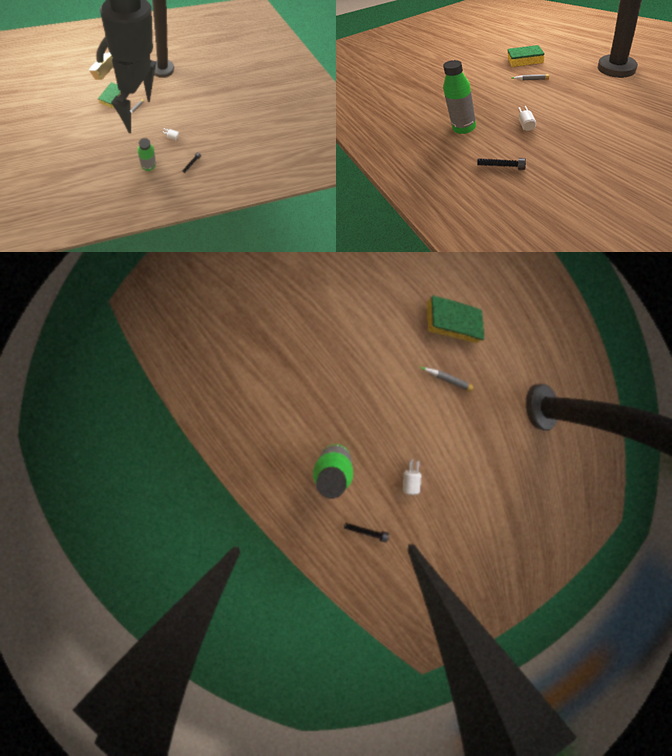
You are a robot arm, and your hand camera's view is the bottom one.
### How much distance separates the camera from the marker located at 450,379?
Approximately 28 cm.

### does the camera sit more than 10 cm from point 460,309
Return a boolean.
True

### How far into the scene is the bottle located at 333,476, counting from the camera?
Approximately 22 cm.

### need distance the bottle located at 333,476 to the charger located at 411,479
Approximately 15 cm.

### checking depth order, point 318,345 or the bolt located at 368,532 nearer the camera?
Point 318,345.

